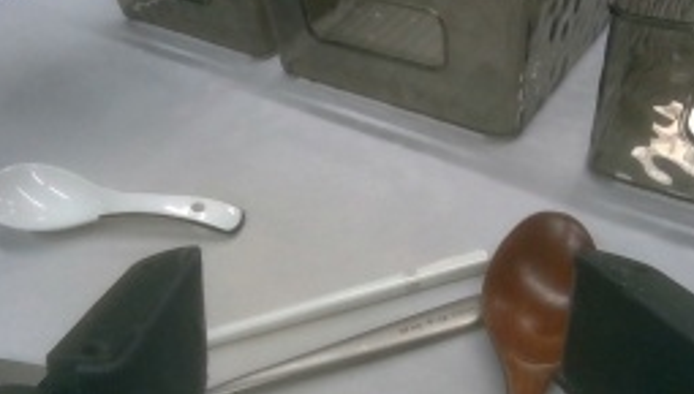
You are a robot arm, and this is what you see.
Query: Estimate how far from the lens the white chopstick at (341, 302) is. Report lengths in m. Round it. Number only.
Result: 0.24
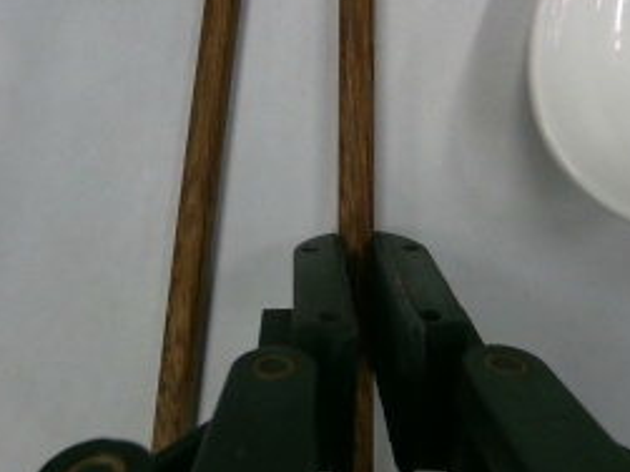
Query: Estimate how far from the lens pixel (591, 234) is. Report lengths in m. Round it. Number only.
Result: 0.11
